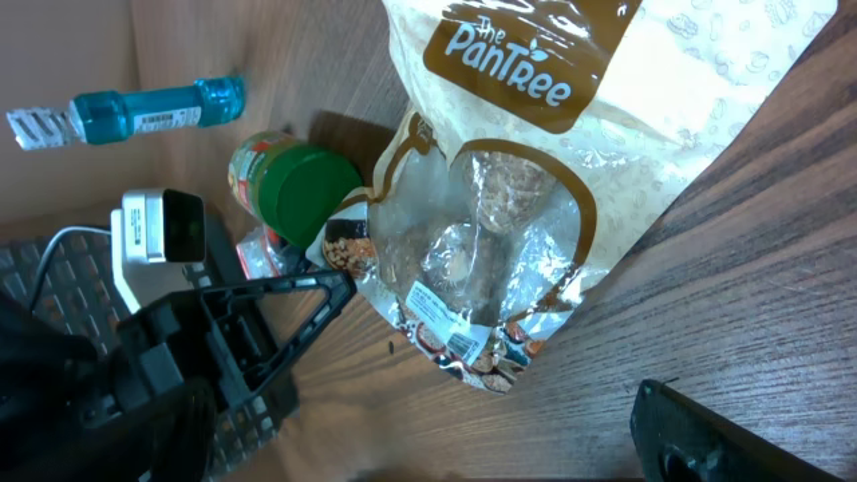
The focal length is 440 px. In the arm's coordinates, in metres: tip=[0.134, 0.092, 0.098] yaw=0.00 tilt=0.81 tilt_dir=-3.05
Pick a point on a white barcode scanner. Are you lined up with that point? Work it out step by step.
White barcode scanner: at (158, 220)
Spot straight below the gripper: (639, 237)
Error right in the image ≈ -0.204 m
Error up in the image ≈ -0.027 m (measured in the arm's xy plane; from this camera angle, the point appears above the landing spot)
Image right, in the arm's axes = (cos(yaw), sin(yaw)) = (cos(0.00), sin(0.00)) = (1.000, 0.000)
Image up, in the arm's axes = (-sin(yaw), cos(yaw)) = (0.000, 1.000)
Move = error right · image right + error up · image up = -0.204 · (1.000, 0.000) + (-0.027) · (0.000, 1.000) = (-0.204, -0.027) m
Goal = tip + move = (0.134, 0.092) + (-0.204, -0.027) = (-0.070, 0.065) m
Length of the move = √((-0.204)² + (-0.027)²) = 0.206 m
Lined up (within 0.02 m)? 0.206 ≥ 0.02, so no
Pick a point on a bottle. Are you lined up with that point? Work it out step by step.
Bottle: at (109, 115)
Spot straight below the gripper: (639, 237)
Error right in the image ≈ -0.394 m
Error up in the image ≈ -0.004 m
Image right, in the arm's axes = (cos(yaw), sin(yaw)) = (cos(0.00), sin(0.00)) = (1.000, 0.000)
Image up, in the arm's axes = (-sin(yaw), cos(yaw)) = (0.000, 1.000)
Move = error right · image right + error up · image up = -0.394 · (1.000, 0.000) + (-0.004) · (0.000, 1.000) = (-0.394, -0.004) m
Goal = tip + move = (0.134, 0.092) + (-0.394, -0.004) = (-0.260, 0.088) m
Length of the move = √((-0.394)² + (-0.004)²) = 0.394 m
Lined up (within 0.02 m)? 0.394 ≥ 0.02, so no
